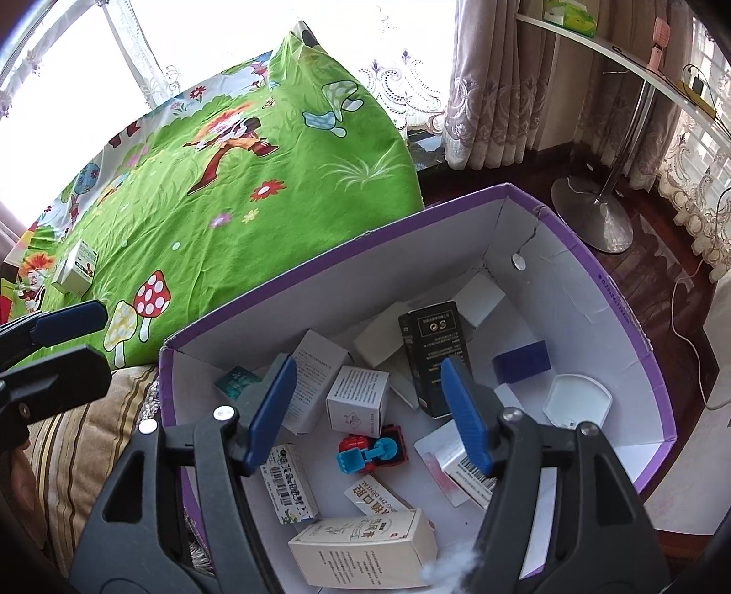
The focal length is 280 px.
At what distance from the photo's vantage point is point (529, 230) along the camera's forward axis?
0.20m

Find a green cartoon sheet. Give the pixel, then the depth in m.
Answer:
[238,183], 0.257 m

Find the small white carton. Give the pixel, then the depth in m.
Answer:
(358, 406), 0.187 m

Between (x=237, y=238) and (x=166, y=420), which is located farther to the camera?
(x=237, y=238)

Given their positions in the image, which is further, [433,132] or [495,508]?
[433,132]

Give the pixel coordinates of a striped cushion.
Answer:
[87, 433]

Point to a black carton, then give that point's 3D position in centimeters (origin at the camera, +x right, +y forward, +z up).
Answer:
[434,357], at (4.7, 19.6, -5.3)

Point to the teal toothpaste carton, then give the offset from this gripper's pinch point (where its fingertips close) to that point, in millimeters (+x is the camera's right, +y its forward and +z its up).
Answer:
(238, 379), offset (-115, 85, -46)

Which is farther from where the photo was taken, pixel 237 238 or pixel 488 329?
pixel 488 329

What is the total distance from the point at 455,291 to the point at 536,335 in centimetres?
9.5

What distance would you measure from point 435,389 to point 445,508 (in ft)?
0.38

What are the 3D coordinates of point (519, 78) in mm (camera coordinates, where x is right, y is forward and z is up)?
(479, 623, 656)

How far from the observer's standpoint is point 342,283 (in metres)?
0.20

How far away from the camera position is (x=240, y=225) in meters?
0.22

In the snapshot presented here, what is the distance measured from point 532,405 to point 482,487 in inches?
5.42

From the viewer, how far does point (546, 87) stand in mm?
685

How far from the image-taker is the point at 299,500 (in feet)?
0.58

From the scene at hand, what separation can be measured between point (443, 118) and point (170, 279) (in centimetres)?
106.2

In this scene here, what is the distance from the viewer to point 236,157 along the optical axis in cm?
28.9

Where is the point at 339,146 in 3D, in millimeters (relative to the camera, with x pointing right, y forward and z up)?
(-29, 243, 130)

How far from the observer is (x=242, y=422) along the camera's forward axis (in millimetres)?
72

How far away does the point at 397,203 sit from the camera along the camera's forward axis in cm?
20.7

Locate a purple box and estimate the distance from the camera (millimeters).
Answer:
(320, 273), 185 millimeters
